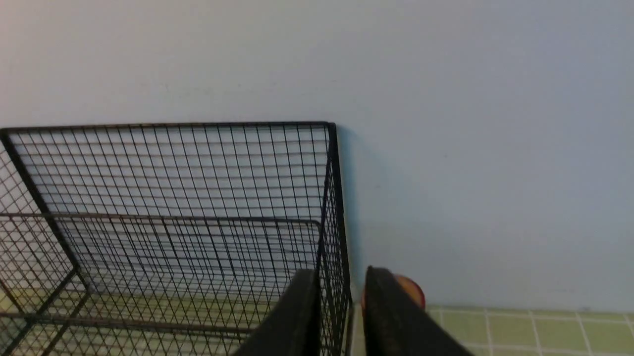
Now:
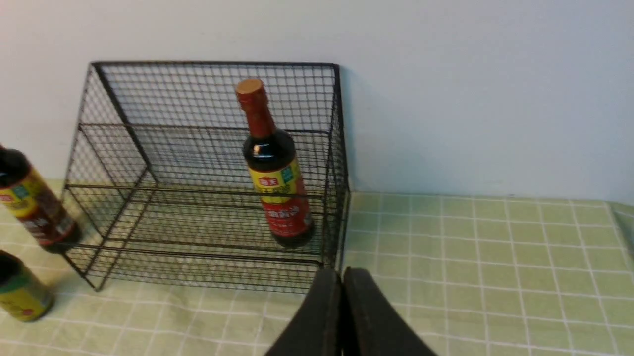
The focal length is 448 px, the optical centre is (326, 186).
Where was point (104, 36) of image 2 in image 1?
[8, 91]
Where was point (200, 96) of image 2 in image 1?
[141, 173]
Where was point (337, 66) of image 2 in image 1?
[332, 125]
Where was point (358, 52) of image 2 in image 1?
[363, 105]
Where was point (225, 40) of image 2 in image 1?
[172, 92]
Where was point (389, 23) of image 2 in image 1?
[407, 60]
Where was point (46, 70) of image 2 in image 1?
out of view
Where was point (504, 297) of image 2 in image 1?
out of view
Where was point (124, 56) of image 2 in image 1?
[36, 118]
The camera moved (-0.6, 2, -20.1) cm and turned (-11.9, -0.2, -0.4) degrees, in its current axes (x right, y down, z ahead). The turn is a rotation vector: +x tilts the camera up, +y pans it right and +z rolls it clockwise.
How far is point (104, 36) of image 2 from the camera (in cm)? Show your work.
Match in image 1: (8, 91)
Lens distortion: small
With the camera's turn undone = (8, 91) rotated by (11.9, 0.2, 0.4) degrees = (-11, -14)
Parallax in x = -11 − 104 = -115 px
Pixels from centre = -11 − 326 = -337 px
Depth = (focal length × move right − pixels from centre × move ahead) ÷ parallax = (448 × (-0.6) − (-337) × (-20.1)) ÷ (-115) = (-268.8 − 6773.7) ÷ (-115) = -7042.5 ÷ (-115) = 61.2 cm
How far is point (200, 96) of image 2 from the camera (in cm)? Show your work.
Match in image 1: (141, 173)
Lens distortion: small
With the camera's turn undone = (141, 173) rotated by (11.9, 0.2, 0.4) degrees = (138, 77)
Parallax in x = 138 − 200 = -62 px
Pixels from centre = 138 − 326 = -188 px
Depth = (focal length × move right − pixels from centre × move ahead) ÷ parallax = (448 × (-0.6) − (-188) × (-20.1)) ÷ (-62) = (-268.8 − 3778.8) ÷ (-62) = -4047.6 ÷ (-62) = 65.3 cm
